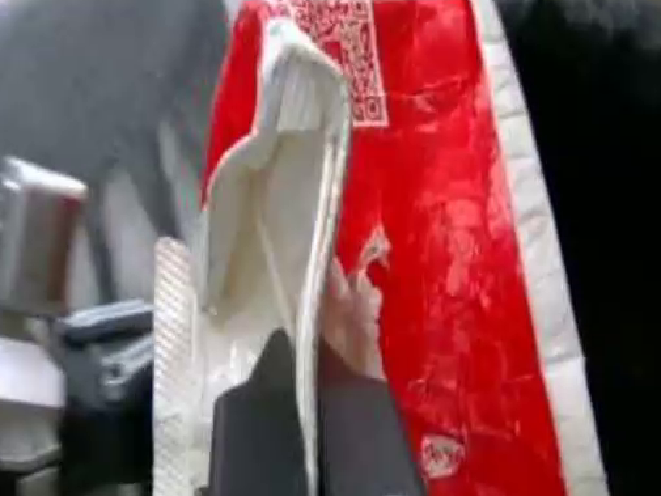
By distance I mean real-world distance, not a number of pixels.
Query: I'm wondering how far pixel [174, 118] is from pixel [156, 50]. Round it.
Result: roughly 0.04 metres
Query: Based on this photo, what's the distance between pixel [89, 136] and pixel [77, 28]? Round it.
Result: roughly 0.07 metres
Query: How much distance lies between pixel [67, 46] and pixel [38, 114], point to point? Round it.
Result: roughly 0.05 metres
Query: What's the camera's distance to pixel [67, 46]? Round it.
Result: roughly 0.52 metres
